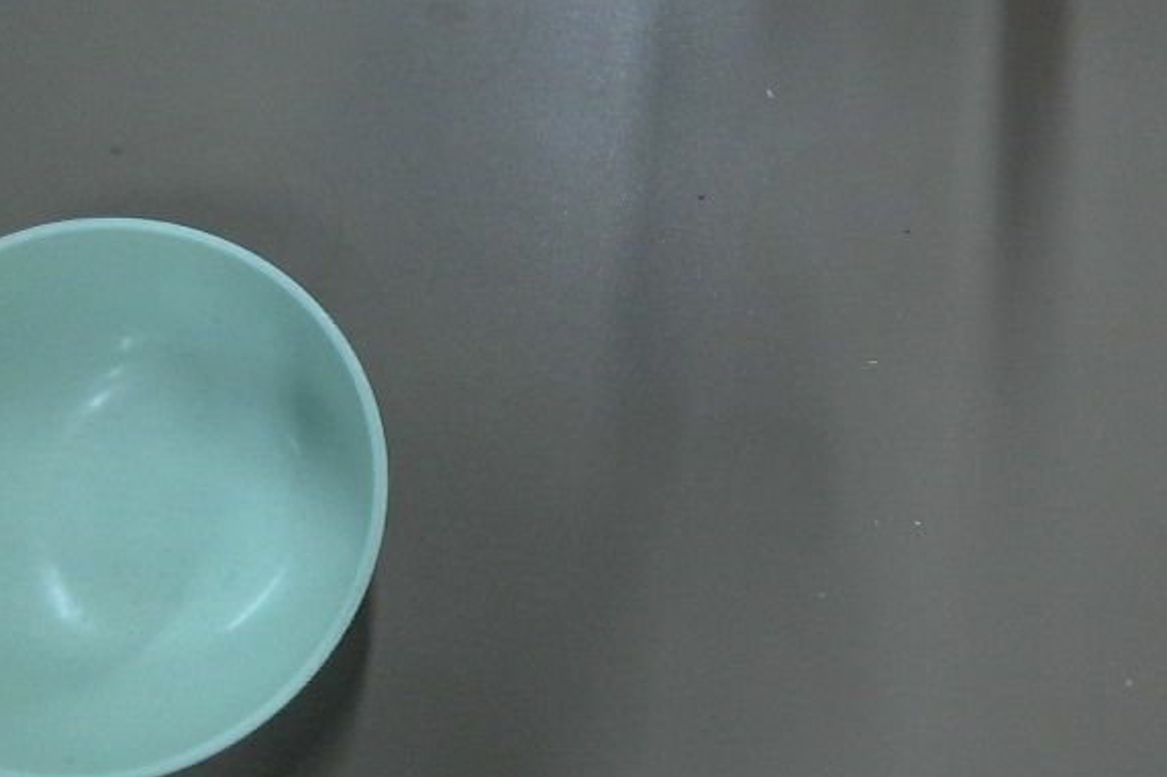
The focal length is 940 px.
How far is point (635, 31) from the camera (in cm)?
31.6
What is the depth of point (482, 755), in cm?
27.6
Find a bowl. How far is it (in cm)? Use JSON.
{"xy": [174, 437], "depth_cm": 27.7}
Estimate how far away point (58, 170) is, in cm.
29.2
